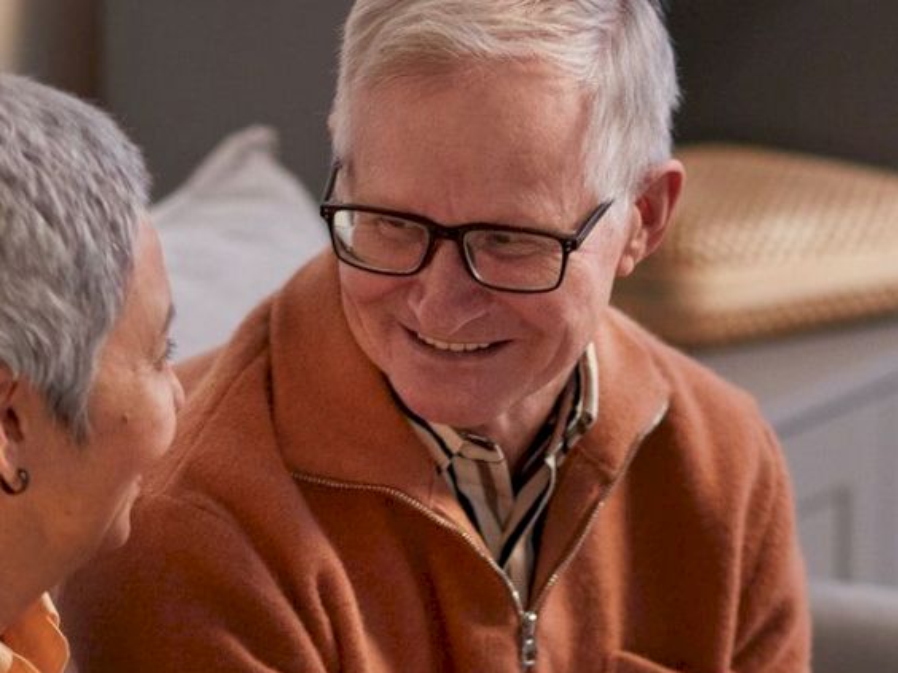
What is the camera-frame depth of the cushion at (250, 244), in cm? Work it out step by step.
Edge pixels: (172, 352), (318, 214)
Real size parallel to the image plane ≈ 14.1 cm
Size in pixels = √((318 - 172)² + (352 - 214)²) = 201 px
Focal length ≈ 5400 px
Distance = focal length · real size / size in pixels = 5400 · 14.1 / 201 = 378.8 cm
